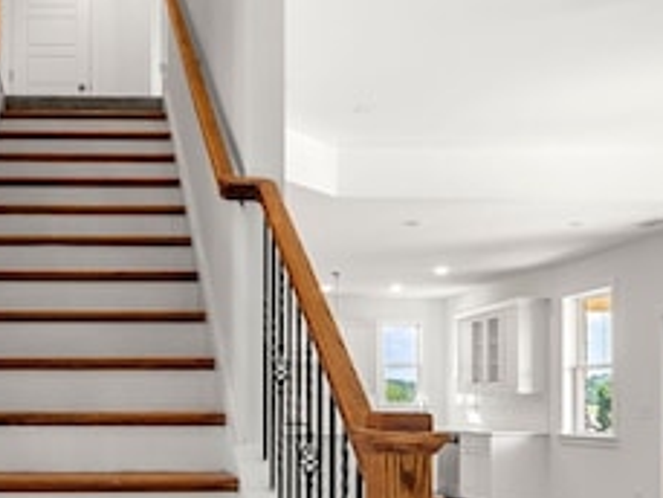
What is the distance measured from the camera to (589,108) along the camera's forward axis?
697cm

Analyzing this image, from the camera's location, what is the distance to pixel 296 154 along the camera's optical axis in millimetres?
7077

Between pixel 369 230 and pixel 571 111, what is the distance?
2241mm

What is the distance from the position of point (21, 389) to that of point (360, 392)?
5.78 feet

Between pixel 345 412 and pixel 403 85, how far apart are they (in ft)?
15.1

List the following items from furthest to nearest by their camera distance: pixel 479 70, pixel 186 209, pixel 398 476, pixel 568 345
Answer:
pixel 568 345, pixel 479 70, pixel 186 209, pixel 398 476

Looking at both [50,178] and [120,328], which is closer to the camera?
[120,328]

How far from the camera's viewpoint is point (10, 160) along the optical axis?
4.88 metres

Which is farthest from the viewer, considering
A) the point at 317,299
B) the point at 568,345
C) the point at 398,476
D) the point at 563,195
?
the point at 568,345

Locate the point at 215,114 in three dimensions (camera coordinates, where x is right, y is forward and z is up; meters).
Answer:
(-0.44, 3.77, 0.50)

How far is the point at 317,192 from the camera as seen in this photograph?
739 cm

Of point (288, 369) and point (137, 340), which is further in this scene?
point (137, 340)

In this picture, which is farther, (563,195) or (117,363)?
(563,195)

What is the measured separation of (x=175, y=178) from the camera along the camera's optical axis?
4.91 meters

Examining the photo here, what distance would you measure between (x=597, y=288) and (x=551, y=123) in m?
3.66

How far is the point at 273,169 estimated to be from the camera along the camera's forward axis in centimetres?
327

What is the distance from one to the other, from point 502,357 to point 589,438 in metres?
2.22

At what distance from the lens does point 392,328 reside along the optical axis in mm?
14124

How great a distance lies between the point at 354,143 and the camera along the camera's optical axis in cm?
751

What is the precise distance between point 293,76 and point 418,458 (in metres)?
4.50

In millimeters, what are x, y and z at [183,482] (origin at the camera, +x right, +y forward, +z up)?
(-419, 2780, -671)

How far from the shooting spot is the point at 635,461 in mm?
9555

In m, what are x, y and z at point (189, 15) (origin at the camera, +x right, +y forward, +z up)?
(-0.69, 4.83, 1.10)
